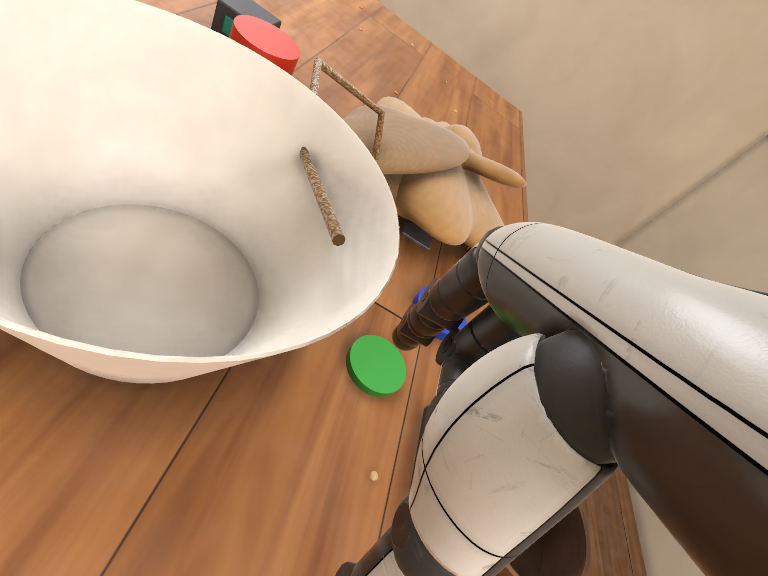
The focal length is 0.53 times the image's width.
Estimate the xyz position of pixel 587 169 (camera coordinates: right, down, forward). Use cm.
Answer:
(106.3, -61.9, 219.2)

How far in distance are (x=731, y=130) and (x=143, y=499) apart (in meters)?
2.57

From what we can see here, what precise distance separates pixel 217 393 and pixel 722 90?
242.5 centimetres

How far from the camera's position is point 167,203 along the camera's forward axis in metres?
0.34

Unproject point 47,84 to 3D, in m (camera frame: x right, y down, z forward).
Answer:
(-0.198, -0.120, 0.247)

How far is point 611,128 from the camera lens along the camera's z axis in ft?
6.69

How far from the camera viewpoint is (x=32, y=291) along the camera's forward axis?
0.25 m

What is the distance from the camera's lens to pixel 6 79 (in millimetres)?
228

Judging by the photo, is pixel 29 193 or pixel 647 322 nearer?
pixel 647 322

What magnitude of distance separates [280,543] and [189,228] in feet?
0.78

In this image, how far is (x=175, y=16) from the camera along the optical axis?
0.27 meters

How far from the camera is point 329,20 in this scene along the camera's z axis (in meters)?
0.77

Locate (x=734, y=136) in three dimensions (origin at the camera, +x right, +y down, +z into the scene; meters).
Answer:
(1.627, -0.703, 1.947)

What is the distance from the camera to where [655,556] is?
139.7 cm

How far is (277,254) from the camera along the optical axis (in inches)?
13.11

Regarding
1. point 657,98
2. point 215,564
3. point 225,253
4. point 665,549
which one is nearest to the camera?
point 215,564

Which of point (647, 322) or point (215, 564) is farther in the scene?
point (215, 564)

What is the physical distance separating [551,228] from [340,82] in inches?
12.96

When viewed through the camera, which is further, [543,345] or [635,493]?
[635,493]

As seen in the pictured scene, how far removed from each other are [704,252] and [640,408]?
2.27 metres

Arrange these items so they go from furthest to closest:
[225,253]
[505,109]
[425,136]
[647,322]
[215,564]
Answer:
[505,109]
[425,136]
[225,253]
[215,564]
[647,322]

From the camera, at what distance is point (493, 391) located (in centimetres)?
10.2

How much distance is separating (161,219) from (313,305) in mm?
156
